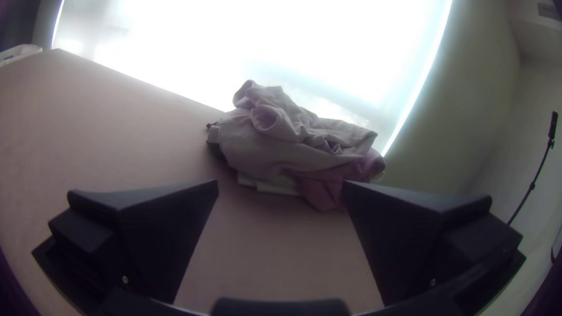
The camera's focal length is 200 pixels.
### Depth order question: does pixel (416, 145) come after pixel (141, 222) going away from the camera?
yes

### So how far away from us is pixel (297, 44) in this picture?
about 0.602 m

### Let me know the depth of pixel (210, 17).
about 0.553 m

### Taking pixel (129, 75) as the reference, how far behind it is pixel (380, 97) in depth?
about 0.197 m

